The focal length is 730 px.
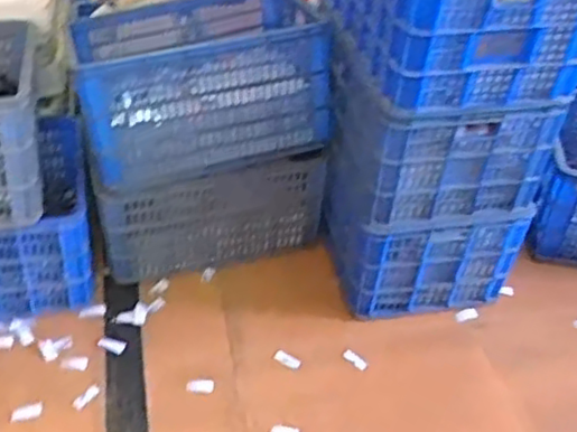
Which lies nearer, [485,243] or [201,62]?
[201,62]

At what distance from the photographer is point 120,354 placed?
1.370 metres

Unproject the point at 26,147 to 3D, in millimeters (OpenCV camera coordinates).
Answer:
(-421, -111, 1147)

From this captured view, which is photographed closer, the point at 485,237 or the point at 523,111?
the point at 523,111

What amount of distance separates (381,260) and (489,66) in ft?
1.340

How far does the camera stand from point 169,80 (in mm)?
1253

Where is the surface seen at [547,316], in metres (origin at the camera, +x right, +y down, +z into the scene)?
(0.507, 0.193, 1.487)

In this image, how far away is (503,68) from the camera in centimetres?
112.8

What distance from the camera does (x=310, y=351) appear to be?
140.4cm

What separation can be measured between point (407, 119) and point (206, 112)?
0.365m

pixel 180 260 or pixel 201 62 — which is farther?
pixel 180 260

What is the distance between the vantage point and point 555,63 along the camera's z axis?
1.151m

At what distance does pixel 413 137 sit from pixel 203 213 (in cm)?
46.0

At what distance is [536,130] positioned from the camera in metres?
1.255

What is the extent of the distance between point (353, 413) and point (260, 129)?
0.531 m

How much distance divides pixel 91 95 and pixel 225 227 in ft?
1.278

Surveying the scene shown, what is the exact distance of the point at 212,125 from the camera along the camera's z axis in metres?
1.315

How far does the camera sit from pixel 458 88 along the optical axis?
3.740 ft

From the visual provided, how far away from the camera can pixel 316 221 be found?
150.8cm

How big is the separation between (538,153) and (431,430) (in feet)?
1.674

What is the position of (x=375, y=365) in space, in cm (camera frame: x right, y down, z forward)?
(16.0, 27.3, 139.3)
